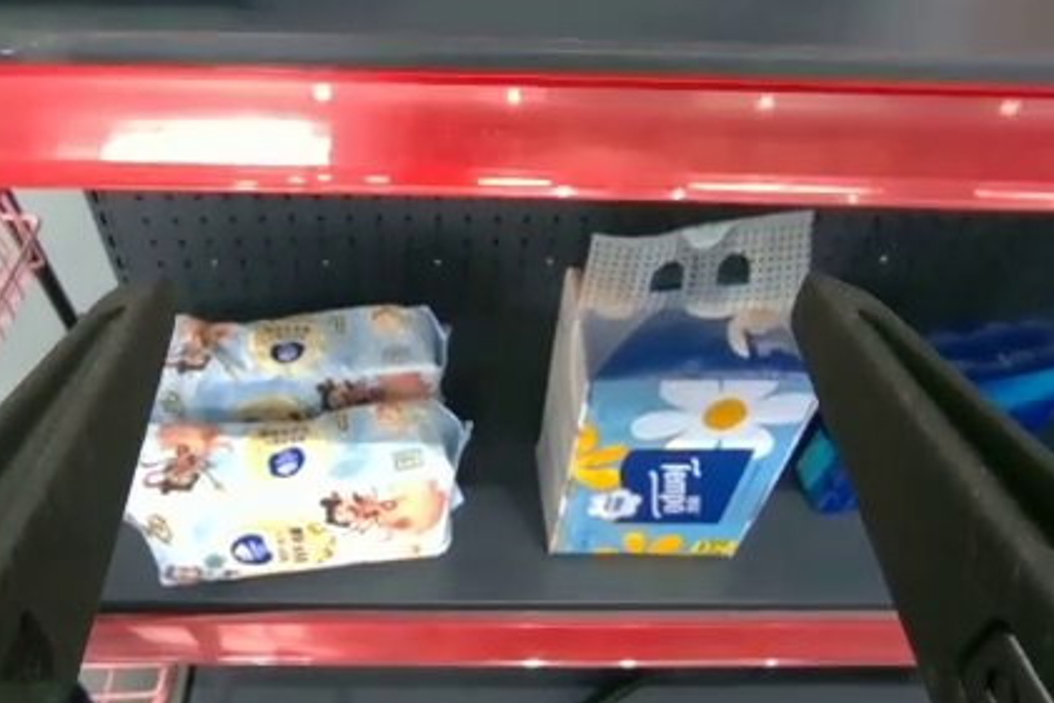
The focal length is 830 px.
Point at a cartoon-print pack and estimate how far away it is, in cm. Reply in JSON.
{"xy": [271, 496], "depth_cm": 52.6}
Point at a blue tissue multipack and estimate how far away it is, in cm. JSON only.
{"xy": [677, 384], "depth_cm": 45.8}
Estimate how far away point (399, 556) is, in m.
0.584
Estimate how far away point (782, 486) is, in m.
0.646
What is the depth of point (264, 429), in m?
0.551
